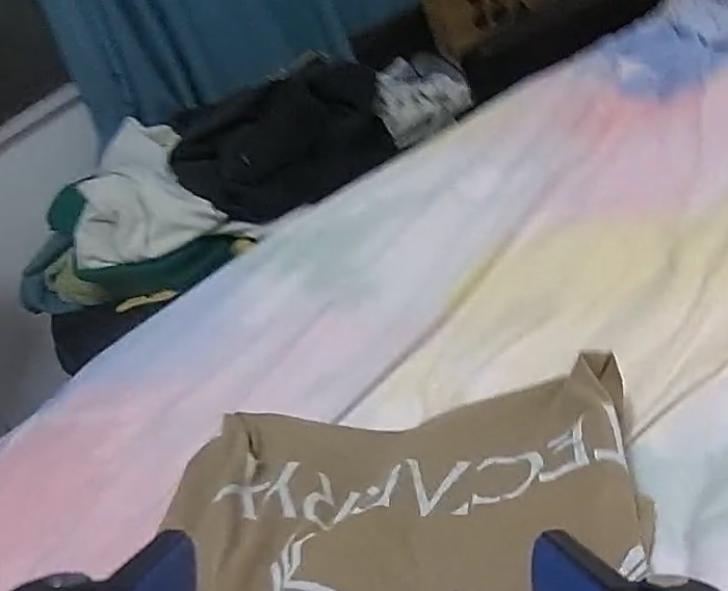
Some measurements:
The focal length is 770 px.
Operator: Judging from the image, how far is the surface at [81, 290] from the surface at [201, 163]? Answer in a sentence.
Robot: It's about 0.4 m.
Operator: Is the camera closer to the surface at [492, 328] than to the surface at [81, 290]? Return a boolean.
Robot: true
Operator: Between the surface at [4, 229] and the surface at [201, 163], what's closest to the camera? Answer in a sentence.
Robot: I'd say the surface at [201, 163].
